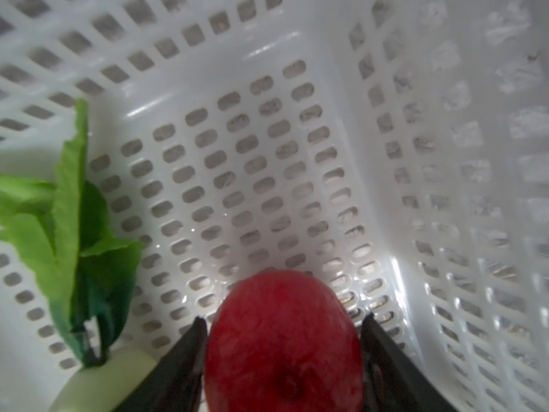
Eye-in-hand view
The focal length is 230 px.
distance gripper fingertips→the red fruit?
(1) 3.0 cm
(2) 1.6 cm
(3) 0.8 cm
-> 1
